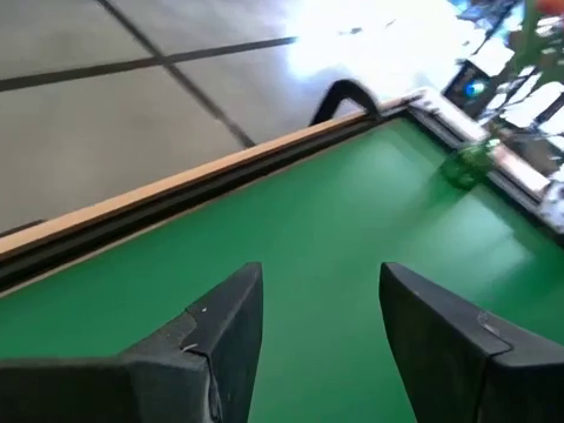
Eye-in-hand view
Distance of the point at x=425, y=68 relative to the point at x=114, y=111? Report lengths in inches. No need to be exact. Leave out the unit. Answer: 108
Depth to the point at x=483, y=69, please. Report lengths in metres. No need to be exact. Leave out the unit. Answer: 2.28
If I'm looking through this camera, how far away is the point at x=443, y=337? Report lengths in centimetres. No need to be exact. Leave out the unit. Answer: 7
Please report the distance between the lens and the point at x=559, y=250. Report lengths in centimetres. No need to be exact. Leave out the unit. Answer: 59
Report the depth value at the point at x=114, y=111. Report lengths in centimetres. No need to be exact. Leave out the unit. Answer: 166
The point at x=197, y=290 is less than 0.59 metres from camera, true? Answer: Yes
